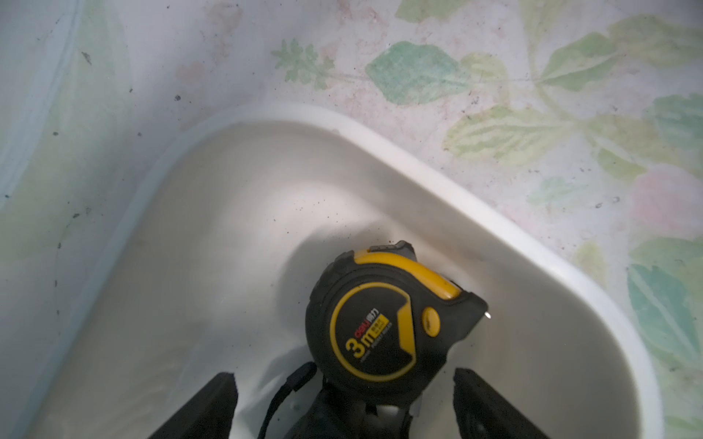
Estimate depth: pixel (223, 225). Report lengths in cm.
14 centimetres
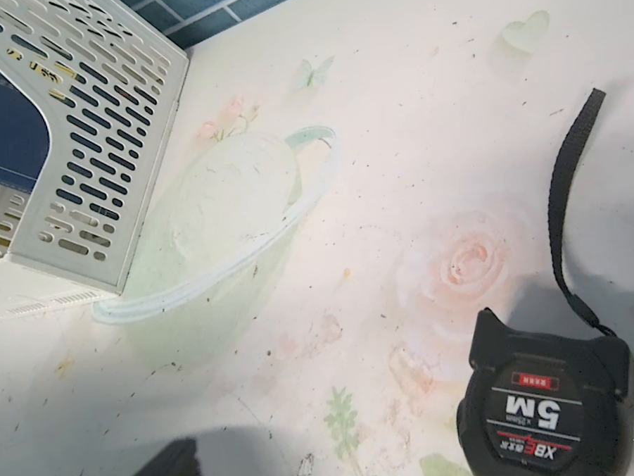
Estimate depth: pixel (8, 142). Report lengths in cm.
46 centimetres
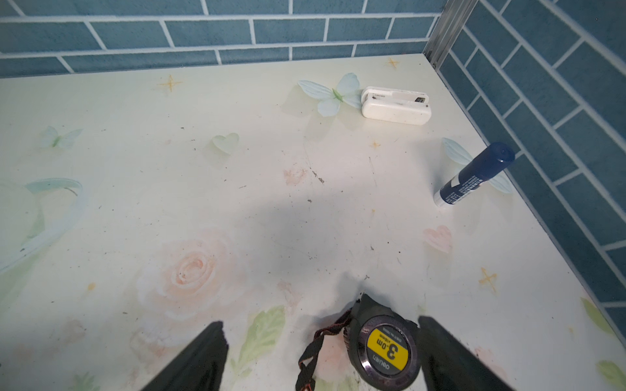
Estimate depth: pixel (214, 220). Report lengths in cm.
25 centimetres
